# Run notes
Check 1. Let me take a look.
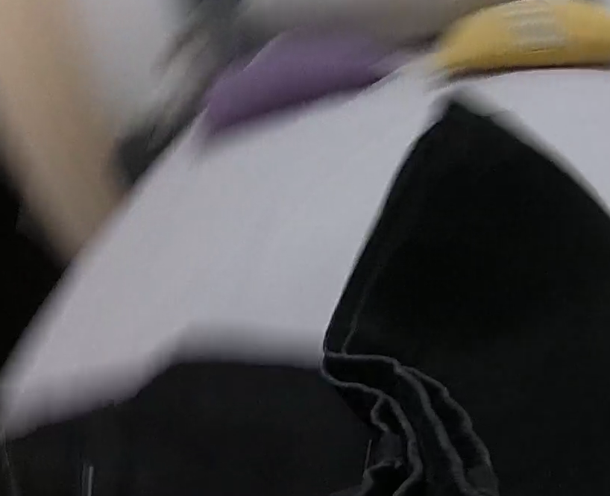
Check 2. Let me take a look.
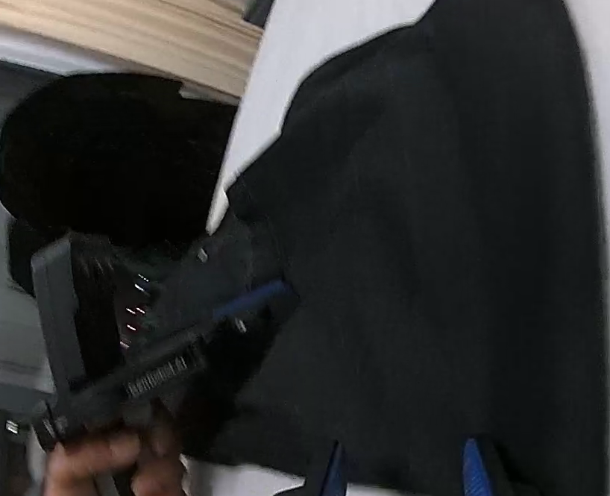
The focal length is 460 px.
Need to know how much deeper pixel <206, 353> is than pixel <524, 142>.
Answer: About 9 centimetres
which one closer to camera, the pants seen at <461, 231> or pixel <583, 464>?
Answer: Pixel <583, 464>
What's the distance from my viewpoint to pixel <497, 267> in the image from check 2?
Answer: About 12 centimetres
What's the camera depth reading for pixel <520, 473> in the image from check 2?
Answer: About 9 centimetres
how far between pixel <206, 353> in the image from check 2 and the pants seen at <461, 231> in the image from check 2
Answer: About 14 centimetres
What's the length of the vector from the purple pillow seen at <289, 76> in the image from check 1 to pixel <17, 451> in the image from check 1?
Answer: About 79 centimetres
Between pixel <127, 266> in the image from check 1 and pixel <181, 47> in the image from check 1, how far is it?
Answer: About 160 centimetres
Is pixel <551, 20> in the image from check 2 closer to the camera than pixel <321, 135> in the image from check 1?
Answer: Yep
